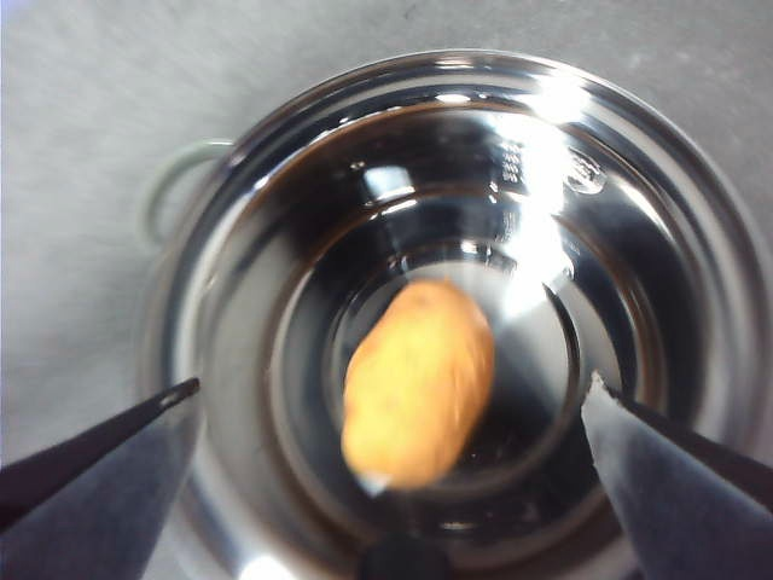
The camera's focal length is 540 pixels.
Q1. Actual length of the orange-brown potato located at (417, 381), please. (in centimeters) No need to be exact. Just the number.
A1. 9

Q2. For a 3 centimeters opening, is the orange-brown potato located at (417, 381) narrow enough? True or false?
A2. false

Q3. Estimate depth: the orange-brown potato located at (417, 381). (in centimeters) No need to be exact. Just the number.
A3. 22

